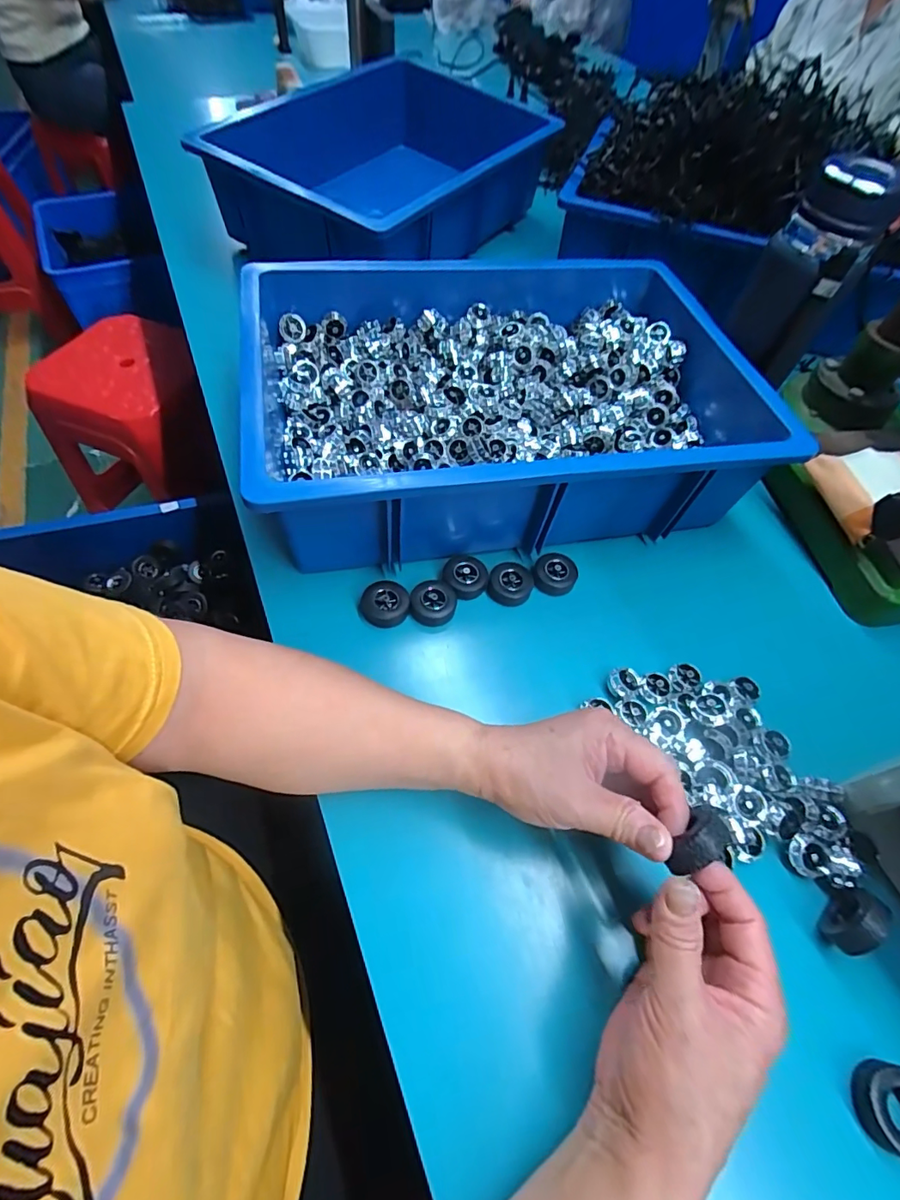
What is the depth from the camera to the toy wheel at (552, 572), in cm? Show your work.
Edges: (532, 574), (578, 574)
Actual span across the line of sight ≈ 4.1 cm
Span in pixels = 578 − 532 = 46 px
Focal length ≈ 500 px
Depth = focal length × actual span / span in pixels = 500 × 4.1 / 46 = 44.6 cm
